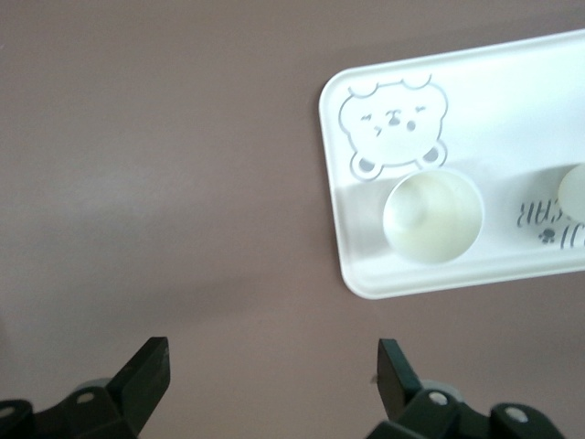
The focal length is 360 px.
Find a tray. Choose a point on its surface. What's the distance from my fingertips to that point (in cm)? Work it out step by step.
Where the fingertips would meet: pixel (273, 357), depth ≈ 16.4 cm
Tray: pixel (512, 101), depth ≈ 33.2 cm
Forward = object depth − fingertip depth = 33.2 − 16.4 = 16.8 cm
Right of the fingertips ≈ 21.5 cm
Down from the fingertips ≈ -17.7 cm
Straight-line distance = √(forward² + right² + down²) = √(16.8² + 21.5² + (-17.7)²) = 32.5 cm
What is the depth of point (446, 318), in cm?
36.9
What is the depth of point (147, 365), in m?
0.131
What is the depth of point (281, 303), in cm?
37.3
